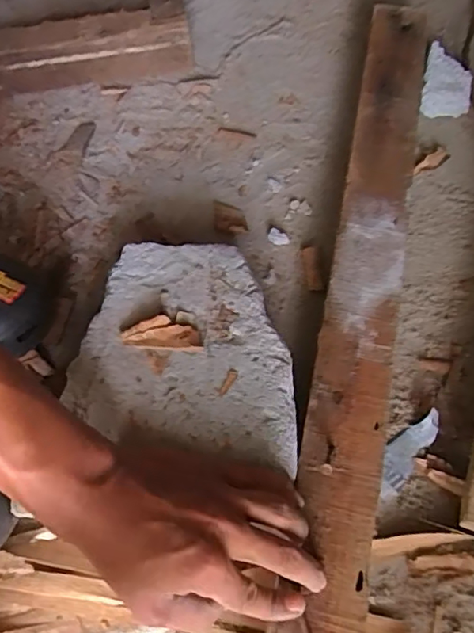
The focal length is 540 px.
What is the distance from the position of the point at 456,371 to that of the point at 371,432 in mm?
108

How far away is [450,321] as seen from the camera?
1.532 feet

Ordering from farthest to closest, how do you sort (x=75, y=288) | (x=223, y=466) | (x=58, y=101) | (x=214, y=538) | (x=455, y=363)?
(x=58, y=101), (x=75, y=288), (x=455, y=363), (x=223, y=466), (x=214, y=538)

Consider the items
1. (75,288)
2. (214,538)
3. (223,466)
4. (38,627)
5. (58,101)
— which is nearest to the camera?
(214,538)

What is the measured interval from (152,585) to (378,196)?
350 millimetres

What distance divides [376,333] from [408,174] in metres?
0.162

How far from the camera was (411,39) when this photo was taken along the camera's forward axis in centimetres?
55.1

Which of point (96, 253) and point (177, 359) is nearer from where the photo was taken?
point (177, 359)

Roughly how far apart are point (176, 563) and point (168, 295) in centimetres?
18.9

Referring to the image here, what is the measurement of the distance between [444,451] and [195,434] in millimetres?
201

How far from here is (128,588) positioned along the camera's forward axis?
1.034 ft

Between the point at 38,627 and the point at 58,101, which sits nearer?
the point at 38,627

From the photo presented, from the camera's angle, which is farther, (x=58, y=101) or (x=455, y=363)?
(x=58, y=101)

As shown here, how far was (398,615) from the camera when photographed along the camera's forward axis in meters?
0.387

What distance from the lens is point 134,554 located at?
1.007 feet

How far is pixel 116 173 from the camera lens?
539mm

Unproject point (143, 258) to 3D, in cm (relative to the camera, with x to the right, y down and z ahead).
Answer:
(-7.5, -4.7, 43.1)

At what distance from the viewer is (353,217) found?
1.518 ft

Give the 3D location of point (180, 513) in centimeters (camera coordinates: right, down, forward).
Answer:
(-3.2, 11.2, 31.5)

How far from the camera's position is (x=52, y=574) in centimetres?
39.8

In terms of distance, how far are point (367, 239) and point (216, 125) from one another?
0.718ft

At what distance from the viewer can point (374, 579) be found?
396 mm

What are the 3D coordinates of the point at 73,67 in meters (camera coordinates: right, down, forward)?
(-0.174, -0.266, 0.559)
